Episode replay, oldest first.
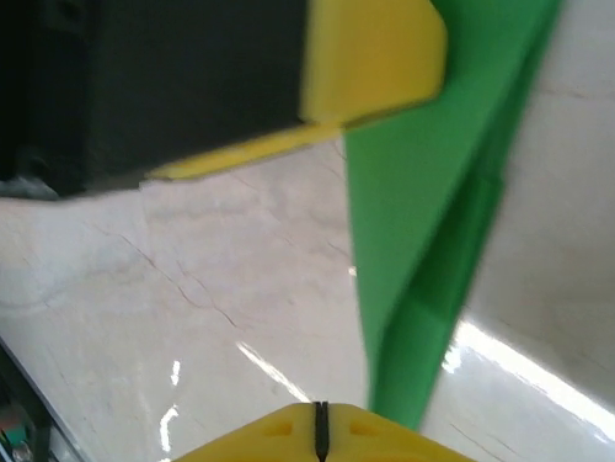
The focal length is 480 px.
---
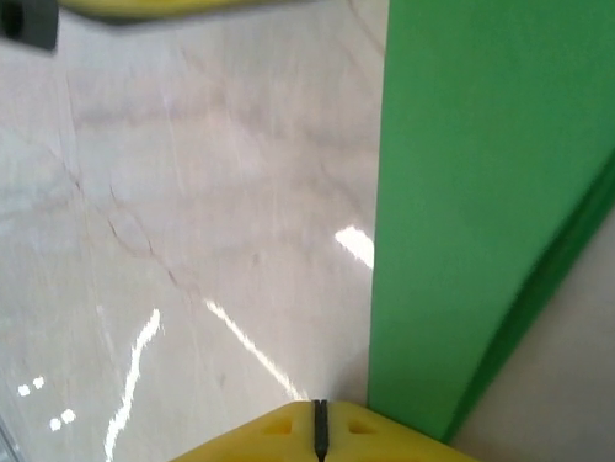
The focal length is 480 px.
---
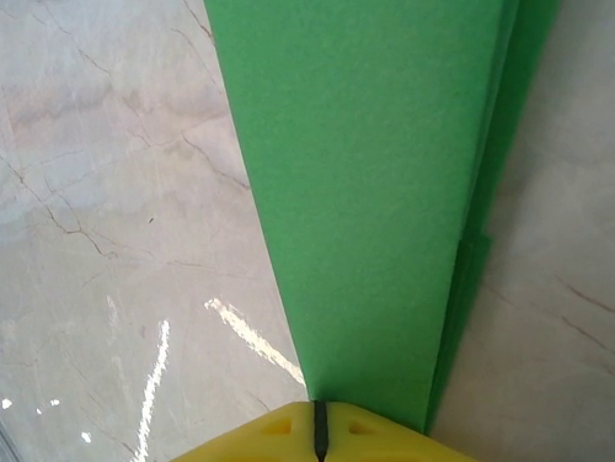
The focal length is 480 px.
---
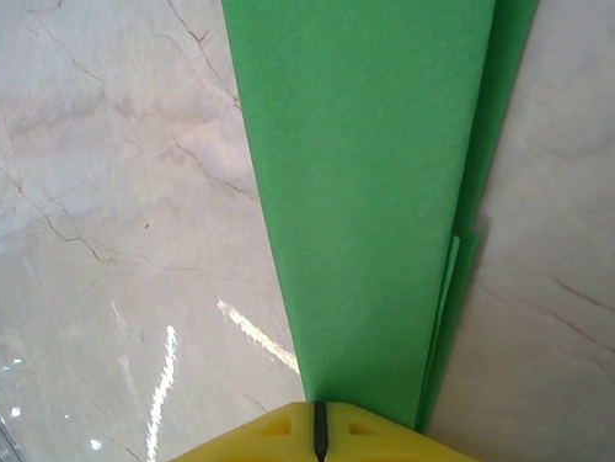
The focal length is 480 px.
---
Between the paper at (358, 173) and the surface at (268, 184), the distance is 19 millimeters.
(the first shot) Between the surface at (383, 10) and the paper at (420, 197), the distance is 46 millimeters.
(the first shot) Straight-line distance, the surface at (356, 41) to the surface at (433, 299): 66 millimeters.
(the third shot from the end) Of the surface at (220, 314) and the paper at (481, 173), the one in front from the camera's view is the paper at (481, 173).
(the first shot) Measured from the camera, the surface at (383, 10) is 82 millimeters away.
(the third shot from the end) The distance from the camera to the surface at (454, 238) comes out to 72 millimeters.
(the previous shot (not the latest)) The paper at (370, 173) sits 71 millimeters from the camera.
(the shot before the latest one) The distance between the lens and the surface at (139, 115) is 116 millimeters.
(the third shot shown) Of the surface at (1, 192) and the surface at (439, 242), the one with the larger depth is the surface at (1, 192).
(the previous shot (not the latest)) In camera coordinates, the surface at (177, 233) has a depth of 115 millimeters.
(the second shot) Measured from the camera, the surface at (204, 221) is 111 millimeters away.
